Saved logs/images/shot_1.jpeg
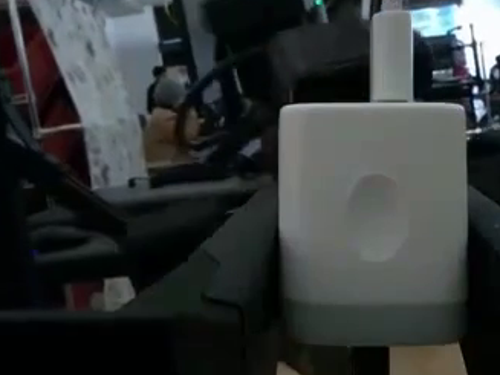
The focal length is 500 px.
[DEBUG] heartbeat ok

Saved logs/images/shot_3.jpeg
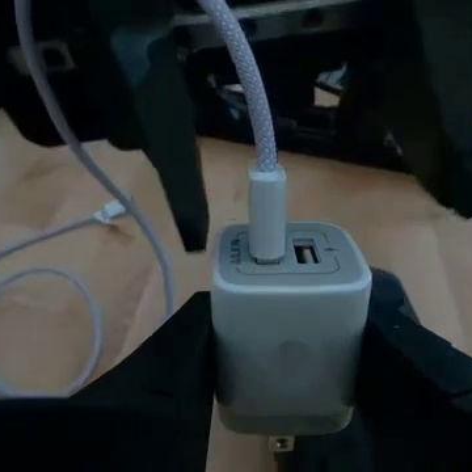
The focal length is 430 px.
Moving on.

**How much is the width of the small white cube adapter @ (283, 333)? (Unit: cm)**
approx. 2.8 cm

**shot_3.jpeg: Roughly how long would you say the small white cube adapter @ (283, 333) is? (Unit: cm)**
approx. 4.5 cm

